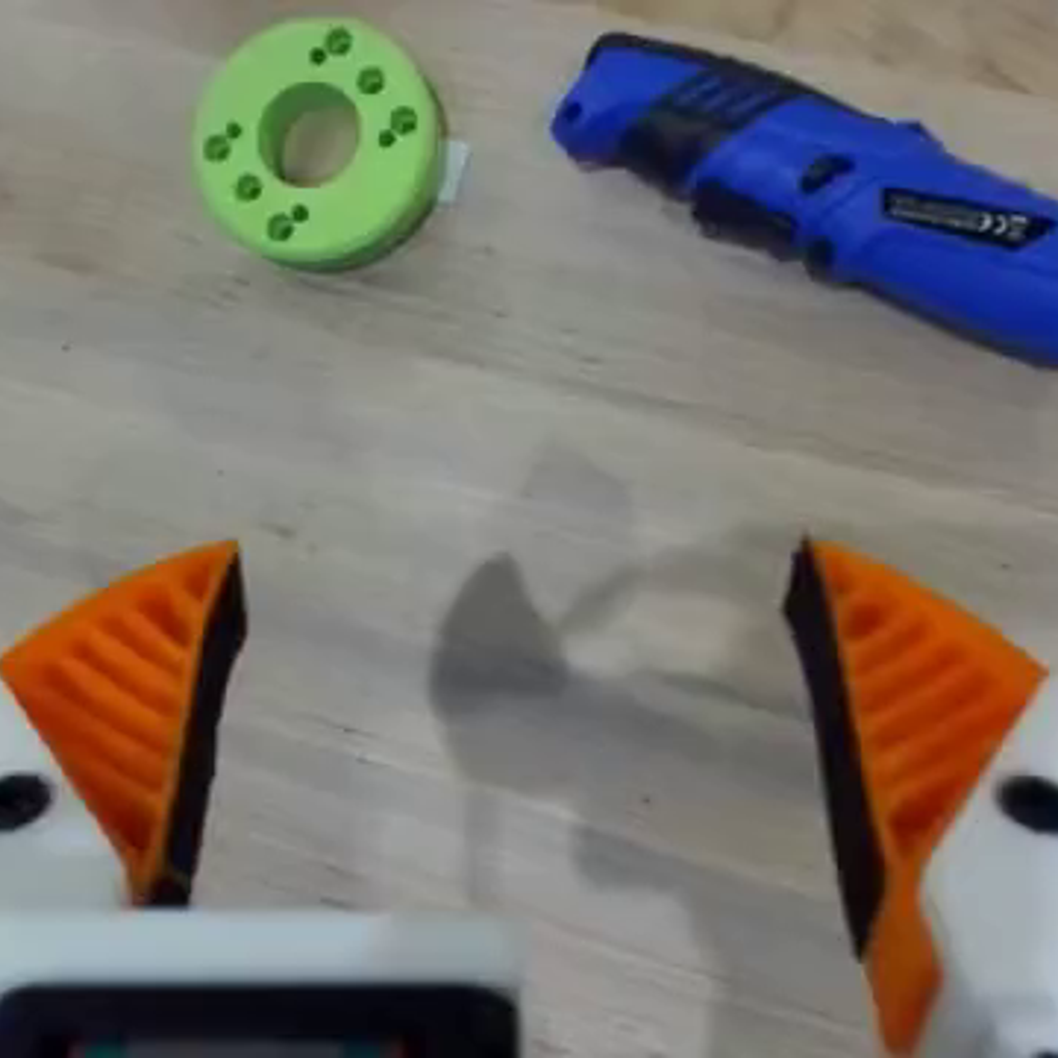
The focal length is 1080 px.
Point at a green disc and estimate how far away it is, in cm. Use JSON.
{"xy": [324, 224], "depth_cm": 37.8}
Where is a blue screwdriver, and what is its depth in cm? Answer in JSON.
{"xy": [821, 180], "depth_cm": 33.3}
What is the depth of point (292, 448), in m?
0.398
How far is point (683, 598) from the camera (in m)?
0.377
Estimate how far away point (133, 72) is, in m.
0.412
